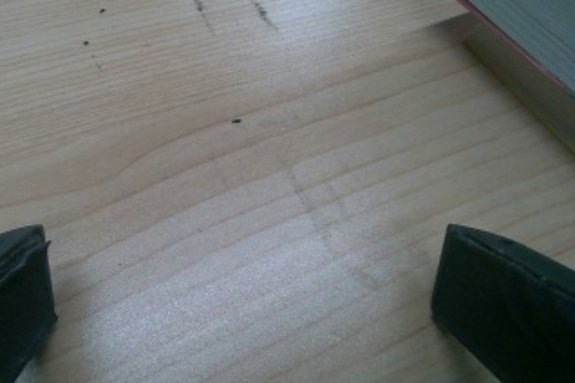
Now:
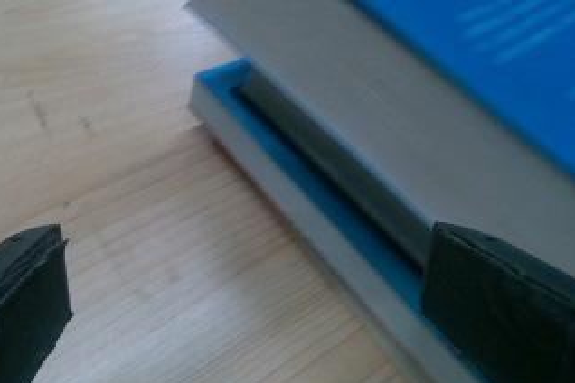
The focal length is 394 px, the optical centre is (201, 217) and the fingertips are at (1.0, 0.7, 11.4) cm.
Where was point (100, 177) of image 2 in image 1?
[287, 87]
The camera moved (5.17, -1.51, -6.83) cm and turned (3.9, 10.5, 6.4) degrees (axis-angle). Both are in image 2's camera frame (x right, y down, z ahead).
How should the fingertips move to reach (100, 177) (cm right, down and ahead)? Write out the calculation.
Match in image 1: (287, 87)
Lens distortion: small
Corrected for the turn = (287, 87) rotated by (-3.9, -10.5, -6.4) degrees = (200, 114)
Disparity in x = 200 - 100 = 100 px
Pixels from centre = 200 - 201 = -1 px
Depth = (focal length · move right - pixels from centre · move ahead) / disparity = (394 · 5.17 - (-1) · (-6.83)) / 100 = (2036.98 - 6.83) / 100 = 2030.15 / 100 = 20.3 cm
Right of the camera = (x - centre x) · depth / focal length = (100 - 201) · 20.3 / 394 = -5.2 cm
Down from the camera = (y - centre y) · depth / focal length = (177 - 217) · 20.3 / 394 = -2.1 cm
Offset = (right, down, depth) - fingertips = (-5.2, -2.1, 20.3) - (1.0, 0.7, 11.4) = (-6.2, -2.8, 8.9) cm
Would closing now pinch that exact spot? no
